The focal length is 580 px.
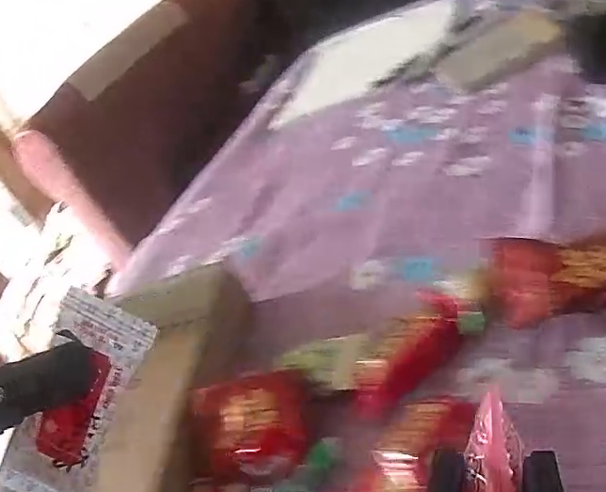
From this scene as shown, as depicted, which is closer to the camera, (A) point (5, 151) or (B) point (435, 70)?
(B) point (435, 70)

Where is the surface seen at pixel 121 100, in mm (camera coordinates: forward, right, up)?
(1471, -502, 387)

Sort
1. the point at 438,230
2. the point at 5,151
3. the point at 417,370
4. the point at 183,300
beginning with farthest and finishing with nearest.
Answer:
the point at 5,151
the point at 183,300
the point at 438,230
the point at 417,370

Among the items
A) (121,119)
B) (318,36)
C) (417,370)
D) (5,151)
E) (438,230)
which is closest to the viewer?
(417,370)

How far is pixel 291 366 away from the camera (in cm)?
29.1

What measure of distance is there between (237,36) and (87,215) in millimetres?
719

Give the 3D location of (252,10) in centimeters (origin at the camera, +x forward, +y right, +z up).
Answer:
(181.4, -20.8, 76.8)

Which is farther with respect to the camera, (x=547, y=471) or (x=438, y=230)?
(x=438, y=230)

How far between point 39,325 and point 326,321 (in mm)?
2162

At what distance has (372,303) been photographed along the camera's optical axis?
318 mm

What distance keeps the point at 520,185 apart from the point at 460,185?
4.4 cm

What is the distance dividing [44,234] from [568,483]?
293.0 centimetres

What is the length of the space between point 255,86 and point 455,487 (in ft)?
5.55

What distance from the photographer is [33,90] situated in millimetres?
2904

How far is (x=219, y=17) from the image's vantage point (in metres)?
1.73

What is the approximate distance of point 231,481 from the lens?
0.27m

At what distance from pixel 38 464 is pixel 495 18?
0.52 metres

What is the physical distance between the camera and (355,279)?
34.2 cm

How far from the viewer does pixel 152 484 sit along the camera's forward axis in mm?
267

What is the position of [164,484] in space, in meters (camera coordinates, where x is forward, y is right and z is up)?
(0.271, -0.076, -0.114)

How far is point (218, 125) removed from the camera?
1.64 m

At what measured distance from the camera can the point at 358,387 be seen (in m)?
0.27

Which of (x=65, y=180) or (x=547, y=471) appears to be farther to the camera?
(x=65, y=180)
